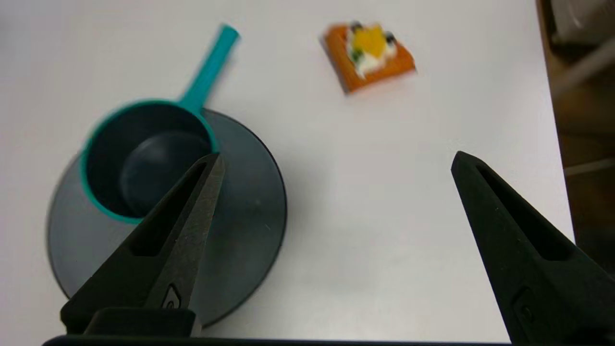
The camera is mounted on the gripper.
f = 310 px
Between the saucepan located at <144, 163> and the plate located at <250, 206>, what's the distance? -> Looks like 125 millimetres.
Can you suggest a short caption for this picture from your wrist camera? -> Teal pot and orange packet on table
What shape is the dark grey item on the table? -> It is round and flat, like a disc.
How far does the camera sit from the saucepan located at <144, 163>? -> 337 millimetres from the camera.
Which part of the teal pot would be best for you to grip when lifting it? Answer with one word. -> Handle
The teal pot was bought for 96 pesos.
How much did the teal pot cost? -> The teal pot cost 96 pesos.
